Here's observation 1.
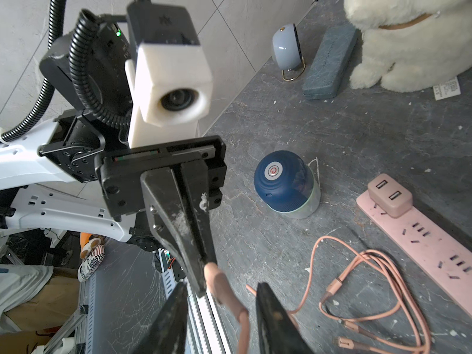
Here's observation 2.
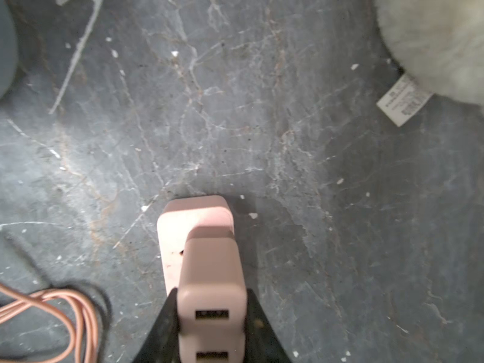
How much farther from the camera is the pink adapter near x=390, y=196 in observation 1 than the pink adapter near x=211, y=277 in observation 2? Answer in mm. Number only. 164
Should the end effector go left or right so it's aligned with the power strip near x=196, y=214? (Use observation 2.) left
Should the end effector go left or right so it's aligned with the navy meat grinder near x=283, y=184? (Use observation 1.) right
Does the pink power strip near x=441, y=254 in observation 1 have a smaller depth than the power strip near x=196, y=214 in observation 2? no
